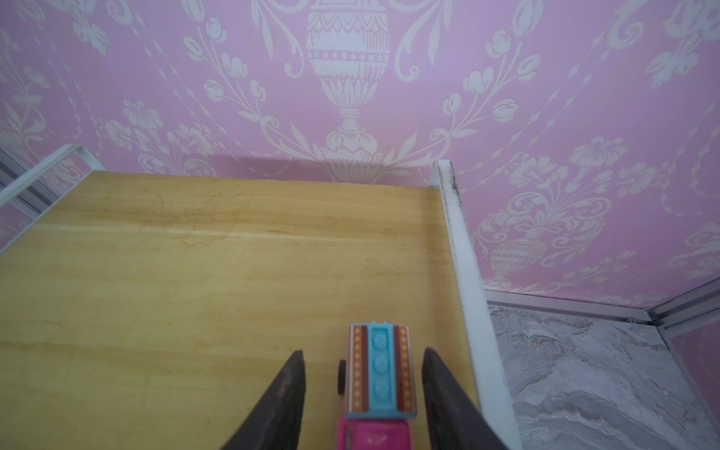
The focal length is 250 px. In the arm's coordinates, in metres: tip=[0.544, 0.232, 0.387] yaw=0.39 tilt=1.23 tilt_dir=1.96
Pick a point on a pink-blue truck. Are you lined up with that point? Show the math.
Pink-blue truck: pixel (380, 370)
Spot straight below the gripper: (362, 365)
Gap right in the image ≈ 0.006 m
Gap up in the image ≈ -0.003 m
Image right, in the arm's axes = (cos(yaw), sin(yaw)) = (cos(0.39), sin(0.39)) = (0.925, 0.380)
Image up, in the arm's axes = (-sin(yaw), cos(yaw)) = (-0.380, 0.925)
Move = gap right · image right + gap up · image up = 0.006 · (0.925, 0.380) + (-0.003) · (-0.380, 0.925) = (0.007, 0.000) m
Goal = tip + move = (0.544, 0.232) + (0.007, 0.000) = (0.551, 0.232) m
Length of the move = √(0.007² + 0.000²) = 0.007 m
Lined up (within 0.02 m)? 0.007 < 0.02, so yes
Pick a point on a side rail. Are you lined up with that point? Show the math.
Side rail: pixel (463, 273)
Spot straight below the gripper: (362, 365)
Gap right in the image ≈ 0.051 m
Gap up in the image ≈ 0.040 m
Image right, in the arm's axes = (cos(yaw), sin(yaw)) = (cos(0.39), sin(0.39)) = (0.925, 0.380)
Image up, in the arm's axes = (-sin(yaw), cos(yaw)) = (-0.380, 0.925)
Move = gap right · image right + gap up · image up = 0.051 · (0.925, 0.380) + 0.040 · (-0.380, 0.925) = (0.032, 0.056) m
Goal = tip + move = (0.544, 0.232) + (0.032, 0.056) = (0.576, 0.288) m
Length of the move = √(0.032² + 0.056²) = 0.064 m
Lined up (within 0.02 m)? 0.064 ≥ 0.02, so no
